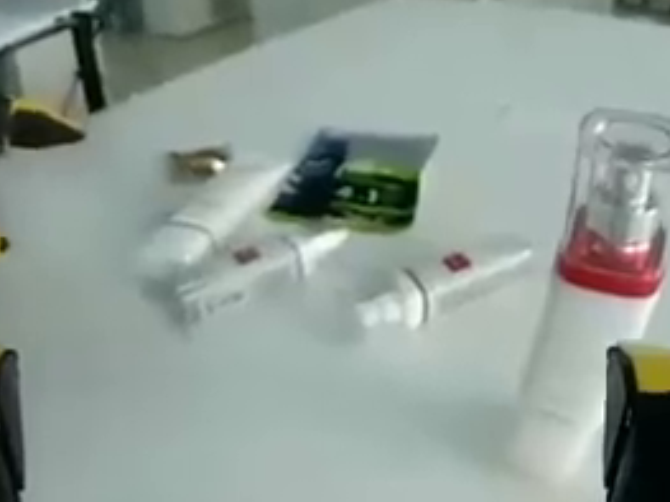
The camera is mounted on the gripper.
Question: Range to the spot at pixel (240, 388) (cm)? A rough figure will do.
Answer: 29 centimeters

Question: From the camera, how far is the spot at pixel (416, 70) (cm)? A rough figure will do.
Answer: 69 centimeters

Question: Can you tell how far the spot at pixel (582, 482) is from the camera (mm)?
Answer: 222 millimeters

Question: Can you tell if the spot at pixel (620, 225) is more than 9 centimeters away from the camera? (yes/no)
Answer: yes

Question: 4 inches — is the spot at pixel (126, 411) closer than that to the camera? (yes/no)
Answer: no

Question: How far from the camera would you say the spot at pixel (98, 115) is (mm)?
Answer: 615 millimeters

